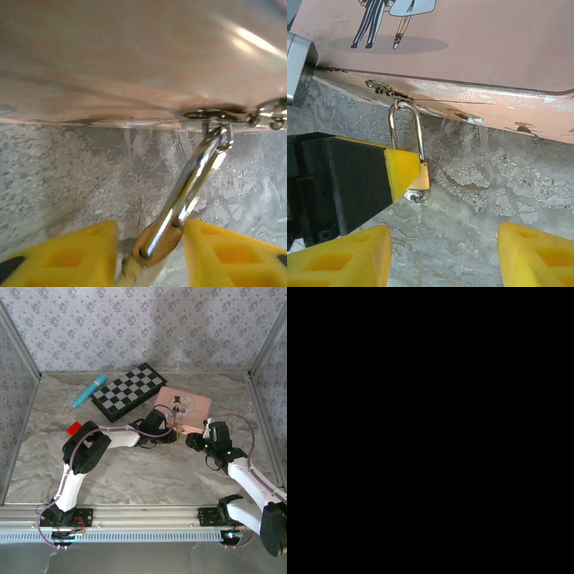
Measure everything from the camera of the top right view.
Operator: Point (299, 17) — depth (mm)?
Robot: 208 millimeters
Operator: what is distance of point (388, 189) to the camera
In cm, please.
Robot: 16.0 centimeters
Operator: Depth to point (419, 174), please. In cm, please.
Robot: 19.4 centimeters
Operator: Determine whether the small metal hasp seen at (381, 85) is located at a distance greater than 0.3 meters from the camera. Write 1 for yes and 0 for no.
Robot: 0
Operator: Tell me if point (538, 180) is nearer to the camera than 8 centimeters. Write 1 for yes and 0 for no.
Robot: 0
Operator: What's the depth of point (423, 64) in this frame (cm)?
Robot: 13.1 centimeters
